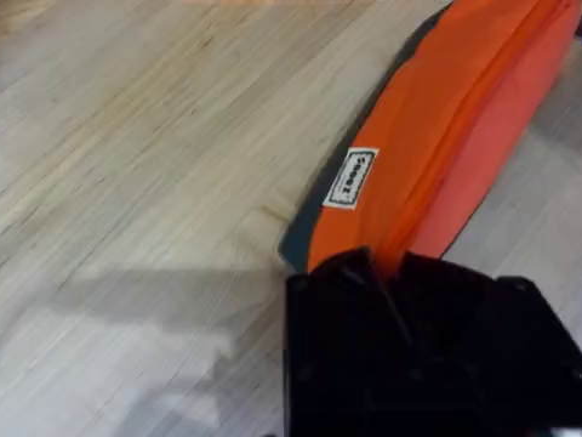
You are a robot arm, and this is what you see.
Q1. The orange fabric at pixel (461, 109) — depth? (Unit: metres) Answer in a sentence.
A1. That's 0.201 meters.

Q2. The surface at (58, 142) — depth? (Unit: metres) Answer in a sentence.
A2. That's 0.257 meters.

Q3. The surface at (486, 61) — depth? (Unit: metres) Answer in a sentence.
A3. That's 0.209 meters.

